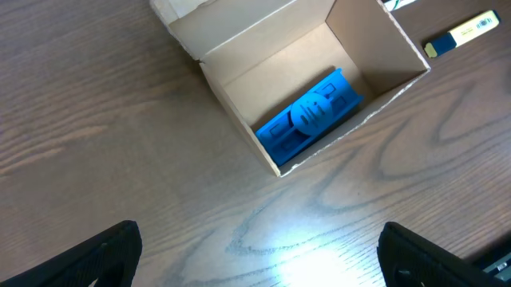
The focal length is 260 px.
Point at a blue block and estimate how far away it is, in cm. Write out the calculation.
Pixel: (290, 132)
Endpoints: (296, 101), (321, 133)
Span in the image = √((321 − 296)² + (133 − 101)²) = 41 px
Actual span ≈ 5.1 cm
Distance from the camera = focal length × actual span ÷ span in the image = 260 × 5.1 ÷ 41 = 32.3 cm
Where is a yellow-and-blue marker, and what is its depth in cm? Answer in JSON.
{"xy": [485, 22], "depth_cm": 36.0}
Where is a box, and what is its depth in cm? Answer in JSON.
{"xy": [268, 45], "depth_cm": 32.7}
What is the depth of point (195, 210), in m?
0.33
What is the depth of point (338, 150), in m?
0.35
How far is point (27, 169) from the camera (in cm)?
32.9
